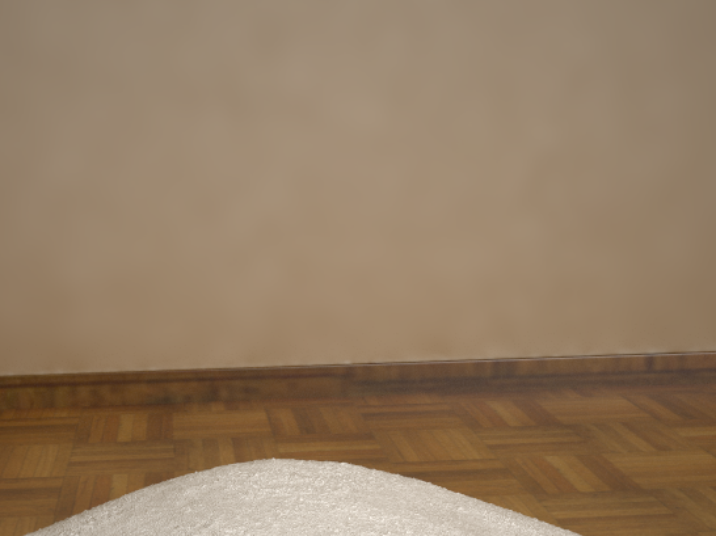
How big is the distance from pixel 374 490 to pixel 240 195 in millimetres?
2241

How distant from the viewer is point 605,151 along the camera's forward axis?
11.4 ft

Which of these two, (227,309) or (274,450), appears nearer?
(274,450)

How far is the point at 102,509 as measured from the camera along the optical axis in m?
1.14

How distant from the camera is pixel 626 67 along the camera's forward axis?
3434 millimetres

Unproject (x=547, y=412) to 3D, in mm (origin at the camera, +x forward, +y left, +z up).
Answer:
(3277, -522, -399)

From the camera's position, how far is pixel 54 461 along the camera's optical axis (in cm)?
280

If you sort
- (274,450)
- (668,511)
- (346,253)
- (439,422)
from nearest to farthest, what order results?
(668,511) < (274,450) < (439,422) < (346,253)

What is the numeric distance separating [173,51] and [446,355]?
3.91ft

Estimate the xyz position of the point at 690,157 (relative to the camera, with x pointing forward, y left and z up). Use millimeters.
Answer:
(3507, -979, 327)

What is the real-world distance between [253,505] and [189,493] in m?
0.09

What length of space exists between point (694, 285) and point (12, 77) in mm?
2089

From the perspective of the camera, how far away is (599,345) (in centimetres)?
355

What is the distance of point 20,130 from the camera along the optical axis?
10.4ft

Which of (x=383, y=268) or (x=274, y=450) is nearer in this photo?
(x=274, y=450)

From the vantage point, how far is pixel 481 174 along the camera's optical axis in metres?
3.41

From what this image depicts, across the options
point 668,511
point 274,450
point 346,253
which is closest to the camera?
point 668,511

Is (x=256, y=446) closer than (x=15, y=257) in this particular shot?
Yes

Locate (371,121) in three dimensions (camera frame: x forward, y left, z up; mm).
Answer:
(3330, -38, 422)

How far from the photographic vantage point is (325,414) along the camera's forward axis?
10.6 ft

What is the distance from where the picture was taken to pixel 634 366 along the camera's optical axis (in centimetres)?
357

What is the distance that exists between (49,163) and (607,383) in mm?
1774

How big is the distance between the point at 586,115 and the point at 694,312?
0.69m
